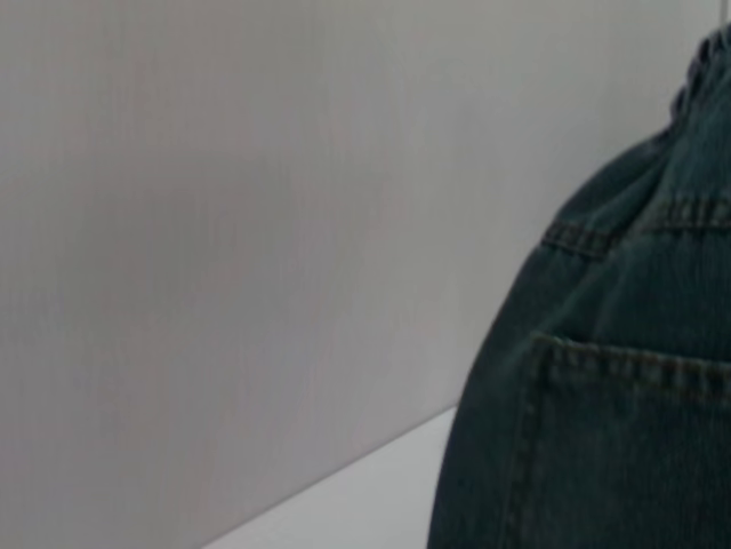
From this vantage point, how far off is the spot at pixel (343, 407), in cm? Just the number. 48.8
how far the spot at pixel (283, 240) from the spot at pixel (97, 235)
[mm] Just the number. 117
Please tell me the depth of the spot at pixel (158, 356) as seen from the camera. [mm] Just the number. 363
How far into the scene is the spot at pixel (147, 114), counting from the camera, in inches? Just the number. 13.1
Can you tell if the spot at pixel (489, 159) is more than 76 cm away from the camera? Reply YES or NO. NO
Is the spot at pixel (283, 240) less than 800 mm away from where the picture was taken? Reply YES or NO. YES
